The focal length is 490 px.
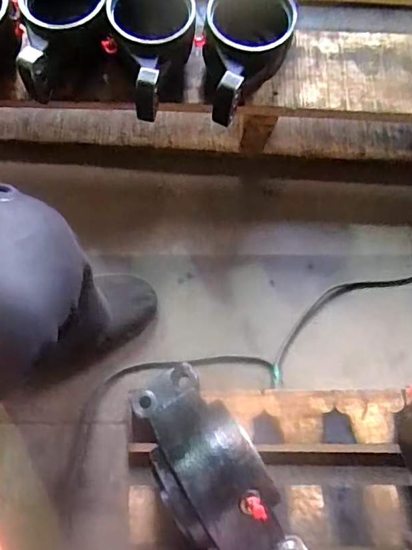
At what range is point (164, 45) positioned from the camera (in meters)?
0.605

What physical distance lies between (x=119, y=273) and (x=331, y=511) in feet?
1.316

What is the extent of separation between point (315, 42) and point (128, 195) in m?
0.368

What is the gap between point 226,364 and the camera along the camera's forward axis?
72.0 cm

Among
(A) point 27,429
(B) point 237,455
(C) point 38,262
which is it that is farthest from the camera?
(A) point 27,429

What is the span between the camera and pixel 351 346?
2.454 feet

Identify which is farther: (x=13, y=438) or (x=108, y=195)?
(x=108, y=195)

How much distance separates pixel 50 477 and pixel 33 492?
0.027 m

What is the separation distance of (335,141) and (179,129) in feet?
0.836

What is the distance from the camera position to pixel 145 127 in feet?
2.581

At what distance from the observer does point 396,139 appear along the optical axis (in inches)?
32.21

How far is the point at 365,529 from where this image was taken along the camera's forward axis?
1.900 feet

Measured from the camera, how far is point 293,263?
2.532ft

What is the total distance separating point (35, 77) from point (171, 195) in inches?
10.79

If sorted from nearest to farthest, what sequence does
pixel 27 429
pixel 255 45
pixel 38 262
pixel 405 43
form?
1. pixel 38 262
2. pixel 255 45
3. pixel 27 429
4. pixel 405 43

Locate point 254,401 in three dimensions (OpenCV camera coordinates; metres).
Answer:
(0.054, 0.147, 0.603)

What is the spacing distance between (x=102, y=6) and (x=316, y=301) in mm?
506

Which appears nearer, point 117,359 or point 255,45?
point 255,45

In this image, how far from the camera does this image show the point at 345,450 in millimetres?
692

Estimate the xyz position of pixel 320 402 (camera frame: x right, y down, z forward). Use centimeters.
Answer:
(13.1, 14.8, 61.2)

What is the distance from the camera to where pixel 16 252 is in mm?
255

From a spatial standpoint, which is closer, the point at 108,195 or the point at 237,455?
the point at 237,455

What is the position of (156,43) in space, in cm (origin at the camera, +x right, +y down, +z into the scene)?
(-6.4, -29.1, 59.6)
